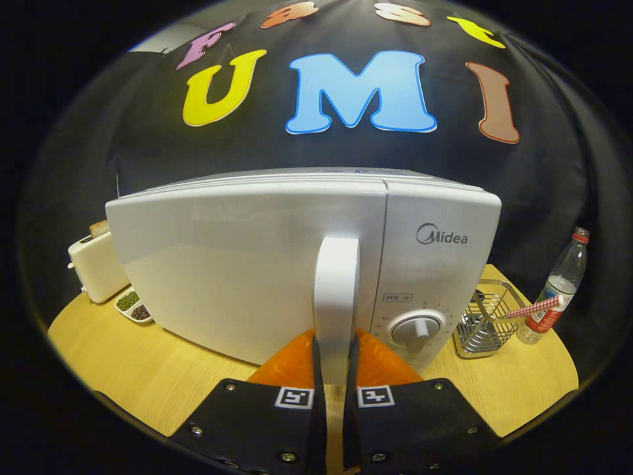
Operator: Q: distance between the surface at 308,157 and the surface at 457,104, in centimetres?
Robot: ~39.5 centimetres
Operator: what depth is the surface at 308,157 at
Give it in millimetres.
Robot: ~470 millimetres
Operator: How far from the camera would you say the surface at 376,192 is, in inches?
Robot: ~3.7 inches
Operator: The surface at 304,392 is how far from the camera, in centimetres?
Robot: ~6.4 centimetres
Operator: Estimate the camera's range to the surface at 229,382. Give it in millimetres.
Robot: ~67 millimetres
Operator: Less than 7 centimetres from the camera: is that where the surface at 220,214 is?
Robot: No
